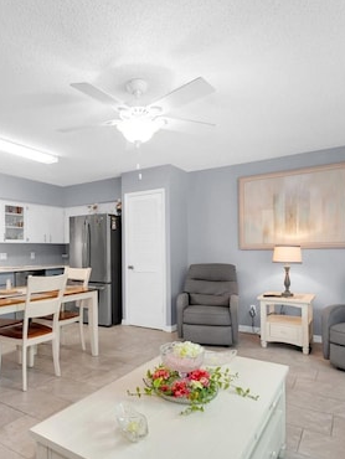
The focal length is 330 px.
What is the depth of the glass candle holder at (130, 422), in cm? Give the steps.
Endpoints: (130, 401), (130, 442)
Real size ≈ 15.2 cm
Size in pixels = 442 - 401 = 41 px
Depth = focal length * real size / size in pixels = 330 * 15.2 / 41 = 122.3 cm
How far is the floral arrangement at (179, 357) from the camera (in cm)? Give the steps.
Endpoints: (160, 357), (204, 357)
Real size ≈ 21.7 cm
Size in pixels = 204 - 160 = 44 px
Depth = focal length * real size / size in pixels = 330 * 21.7 / 44 = 162.8 cm
